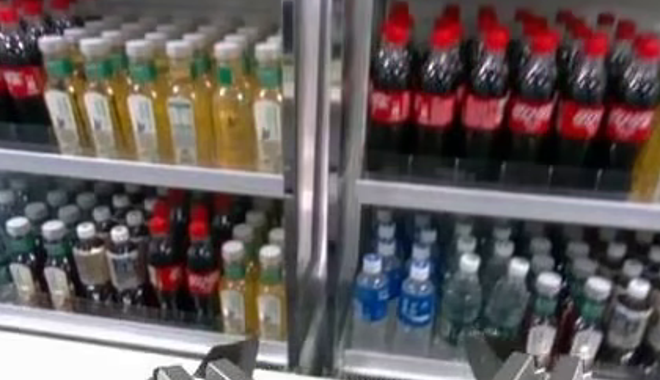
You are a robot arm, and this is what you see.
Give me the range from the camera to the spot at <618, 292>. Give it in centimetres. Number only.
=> 84.7
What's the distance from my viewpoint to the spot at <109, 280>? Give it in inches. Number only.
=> 40.0
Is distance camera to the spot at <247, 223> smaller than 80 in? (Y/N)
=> Y
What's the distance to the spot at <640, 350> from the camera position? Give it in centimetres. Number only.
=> 84.4
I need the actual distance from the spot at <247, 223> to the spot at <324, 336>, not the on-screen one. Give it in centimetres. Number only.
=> 28.3
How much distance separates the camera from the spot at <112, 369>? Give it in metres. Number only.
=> 0.339
